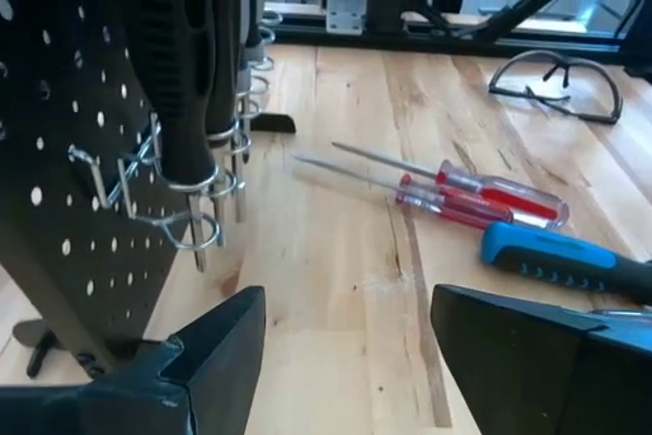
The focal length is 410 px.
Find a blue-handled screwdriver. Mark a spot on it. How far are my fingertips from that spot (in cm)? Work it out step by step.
Where the fingertips would meet: pixel (356, 305), depth ≈ 11.0 cm
Blue-handled screwdriver: pixel (536, 253), depth ≈ 28.3 cm
Forward = object depth − fingertip depth = 28.3 − 11.0 = 17.3 cm
Right of the fingertips ≈ 14.1 cm
Down from the fingertips ≈ -0.5 cm
Straight-line distance = √(forward² + right² + down²) = √(17.3² + 14.1² + (-0.5)²) = 22.3 cm
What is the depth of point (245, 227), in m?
0.328
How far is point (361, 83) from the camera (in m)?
0.514
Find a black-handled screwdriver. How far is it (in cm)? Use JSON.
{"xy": [169, 24], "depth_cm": 12.2}
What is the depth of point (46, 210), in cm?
14.8
